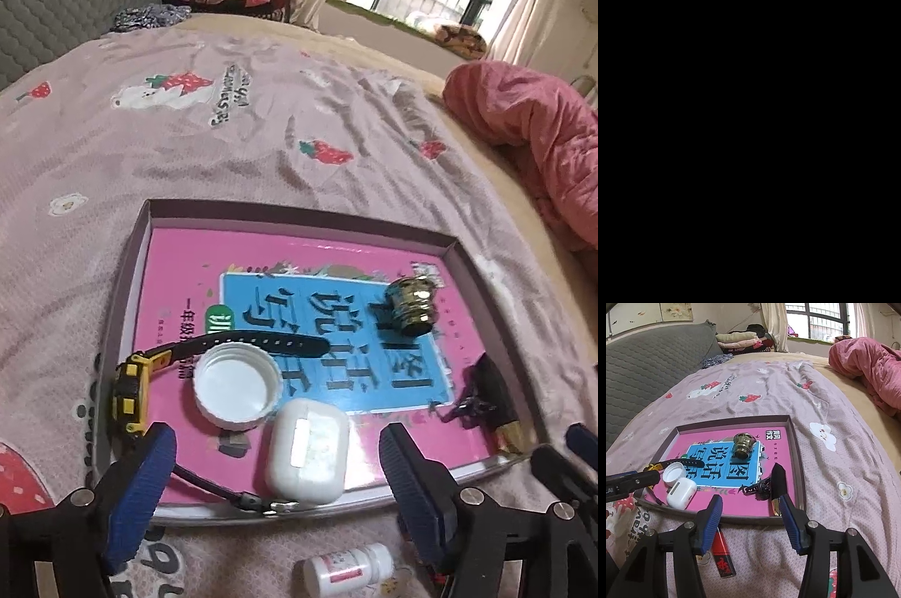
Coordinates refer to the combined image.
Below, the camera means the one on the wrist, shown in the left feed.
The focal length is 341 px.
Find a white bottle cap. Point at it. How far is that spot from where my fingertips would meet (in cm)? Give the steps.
Where the fingertips would meet: pixel (280, 425), depth ≈ 13.1 cm
White bottle cap: pixel (237, 386), depth ≈ 19.0 cm
Forward = object depth - fingertip depth = 19.0 - 13.1 = 5.9 cm
Right of the fingertips ≈ -2.4 cm
Down from the fingertips ≈ -0.7 cm
Distance = √(forward² + right² + down²) = √(5.9² + (-2.4)² + (-0.7)²) = 6.4 cm
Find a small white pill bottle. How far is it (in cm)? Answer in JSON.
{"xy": [347, 570], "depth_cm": 14.8}
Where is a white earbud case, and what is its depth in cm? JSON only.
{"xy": [307, 459], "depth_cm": 16.7}
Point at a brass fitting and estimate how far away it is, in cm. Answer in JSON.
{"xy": [414, 306], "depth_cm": 23.3}
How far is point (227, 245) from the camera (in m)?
0.266
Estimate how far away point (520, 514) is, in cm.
6.3
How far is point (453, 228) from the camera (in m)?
0.363
